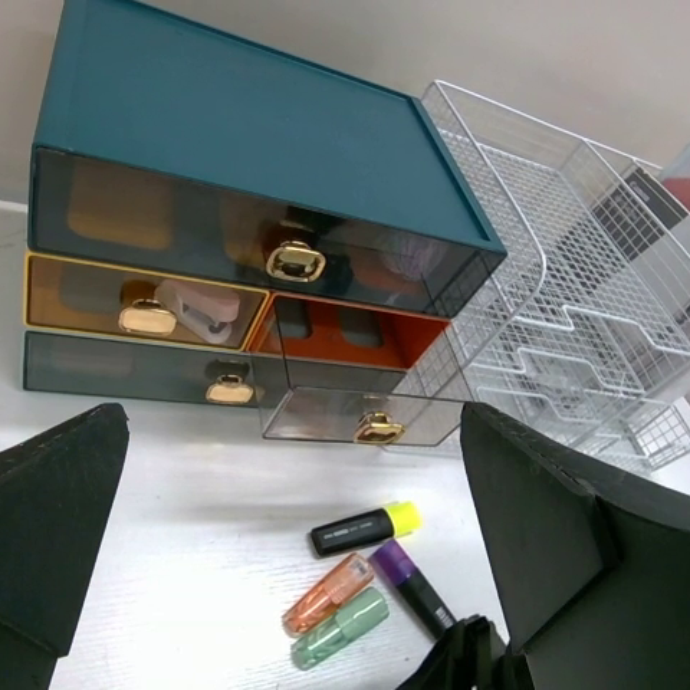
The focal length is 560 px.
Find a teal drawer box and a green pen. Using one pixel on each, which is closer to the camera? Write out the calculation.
Teal drawer box: at (207, 154), depth ≈ 35.1 cm
Green pen: at (367, 610), depth ≈ 43.6 cm
Comparison: 35.1 < 43.6
Answer: teal drawer box
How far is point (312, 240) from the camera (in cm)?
38.2
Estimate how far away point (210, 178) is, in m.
0.336
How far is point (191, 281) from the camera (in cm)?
38.6
